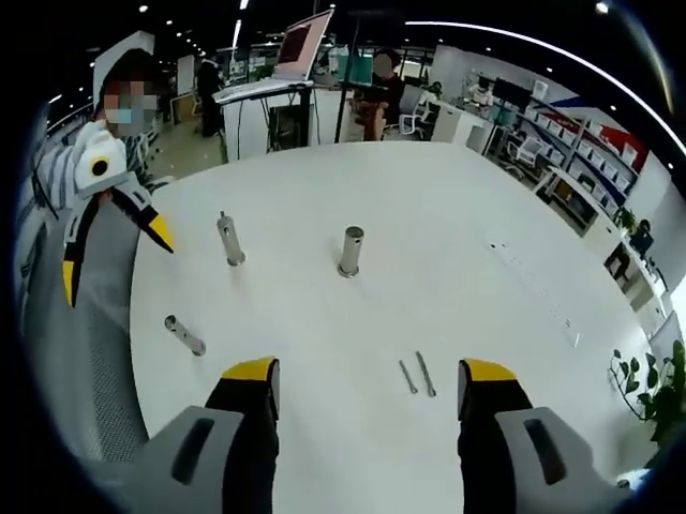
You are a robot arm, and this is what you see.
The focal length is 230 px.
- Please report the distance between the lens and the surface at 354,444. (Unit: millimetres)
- 154 mm
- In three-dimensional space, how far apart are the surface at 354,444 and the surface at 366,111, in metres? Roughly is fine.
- 2.33 m
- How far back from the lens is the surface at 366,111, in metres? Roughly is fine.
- 1.84 m
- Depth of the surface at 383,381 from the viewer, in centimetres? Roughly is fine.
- 20 cm
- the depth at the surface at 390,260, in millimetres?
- 309 mm
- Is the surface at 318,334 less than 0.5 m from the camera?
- Yes
